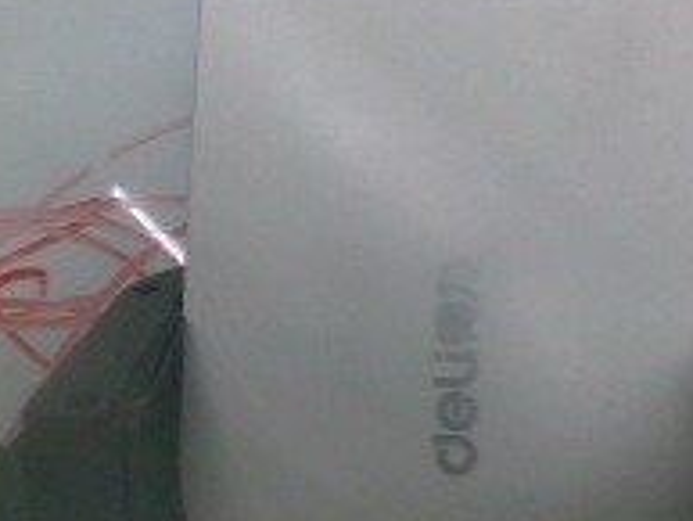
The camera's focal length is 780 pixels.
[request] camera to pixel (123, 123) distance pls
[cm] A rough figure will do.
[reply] 14 centimeters
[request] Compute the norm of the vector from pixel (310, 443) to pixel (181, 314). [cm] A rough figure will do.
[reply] 2 centimeters
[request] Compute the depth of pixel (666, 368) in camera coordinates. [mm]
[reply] 82 millimeters
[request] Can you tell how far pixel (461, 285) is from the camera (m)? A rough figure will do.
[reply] 0.08 meters
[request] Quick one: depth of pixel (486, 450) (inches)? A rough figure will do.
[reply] 3 inches
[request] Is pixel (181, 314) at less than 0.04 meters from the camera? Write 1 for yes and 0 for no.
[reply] 0
